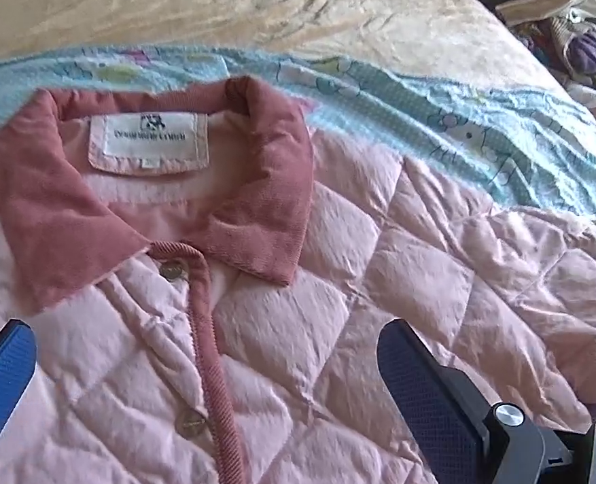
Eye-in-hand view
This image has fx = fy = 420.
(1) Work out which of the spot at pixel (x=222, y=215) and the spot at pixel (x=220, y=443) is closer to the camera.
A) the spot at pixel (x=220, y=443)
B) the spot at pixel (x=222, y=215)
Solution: A
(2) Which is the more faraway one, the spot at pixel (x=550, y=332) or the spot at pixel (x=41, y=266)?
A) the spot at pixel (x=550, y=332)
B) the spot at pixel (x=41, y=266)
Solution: A
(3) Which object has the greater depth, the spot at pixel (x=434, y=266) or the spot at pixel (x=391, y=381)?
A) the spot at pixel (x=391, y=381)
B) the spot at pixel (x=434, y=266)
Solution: B
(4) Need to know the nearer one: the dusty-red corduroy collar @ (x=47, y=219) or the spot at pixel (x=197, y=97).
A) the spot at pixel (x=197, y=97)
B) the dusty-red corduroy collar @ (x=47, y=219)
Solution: B
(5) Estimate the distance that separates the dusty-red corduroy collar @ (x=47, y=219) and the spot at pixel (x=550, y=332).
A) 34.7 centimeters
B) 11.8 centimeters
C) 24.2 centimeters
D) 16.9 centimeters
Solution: A
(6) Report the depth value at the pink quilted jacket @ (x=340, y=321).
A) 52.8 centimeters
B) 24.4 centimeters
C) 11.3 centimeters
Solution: B
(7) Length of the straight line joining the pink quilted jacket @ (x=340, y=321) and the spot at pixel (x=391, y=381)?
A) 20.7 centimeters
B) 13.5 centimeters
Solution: B
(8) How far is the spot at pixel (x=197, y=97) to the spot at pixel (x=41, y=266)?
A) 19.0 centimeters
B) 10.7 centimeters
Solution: A
